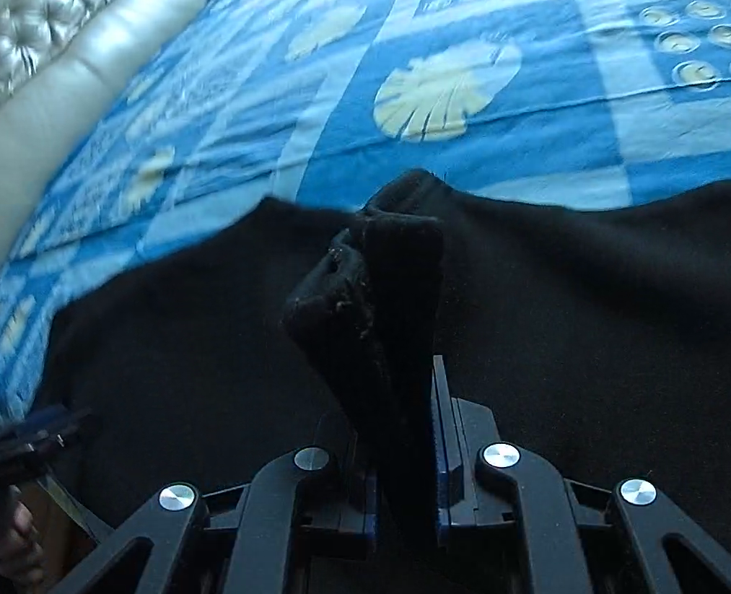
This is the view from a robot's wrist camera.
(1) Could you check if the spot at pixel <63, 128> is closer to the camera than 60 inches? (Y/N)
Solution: Y
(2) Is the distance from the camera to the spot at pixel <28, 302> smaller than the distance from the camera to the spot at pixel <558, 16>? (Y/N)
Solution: N
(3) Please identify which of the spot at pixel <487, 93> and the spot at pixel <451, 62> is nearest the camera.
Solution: the spot at pixel <487, 93>
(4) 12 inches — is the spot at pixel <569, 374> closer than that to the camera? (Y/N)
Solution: Y
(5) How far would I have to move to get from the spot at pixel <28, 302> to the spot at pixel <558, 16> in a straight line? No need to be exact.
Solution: 32 inches
